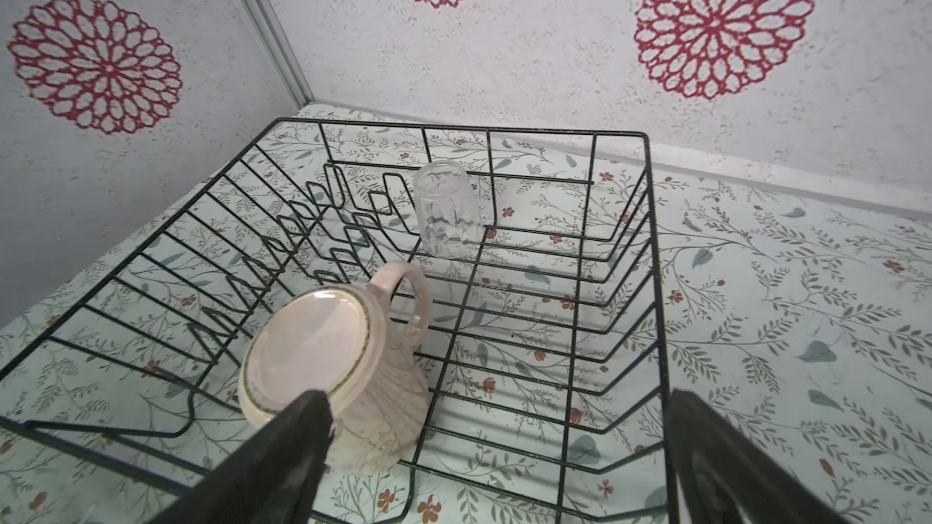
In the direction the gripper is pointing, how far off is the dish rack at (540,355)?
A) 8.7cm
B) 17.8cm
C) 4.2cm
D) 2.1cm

B

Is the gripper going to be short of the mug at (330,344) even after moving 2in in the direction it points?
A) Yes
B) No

A

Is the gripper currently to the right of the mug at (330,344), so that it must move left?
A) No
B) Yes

B

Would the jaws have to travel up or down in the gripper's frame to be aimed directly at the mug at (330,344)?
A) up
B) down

B

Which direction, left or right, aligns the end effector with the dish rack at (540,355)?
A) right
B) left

A

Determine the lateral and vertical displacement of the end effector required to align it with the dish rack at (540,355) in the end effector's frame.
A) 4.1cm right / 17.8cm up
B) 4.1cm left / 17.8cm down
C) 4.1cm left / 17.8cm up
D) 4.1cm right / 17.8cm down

D

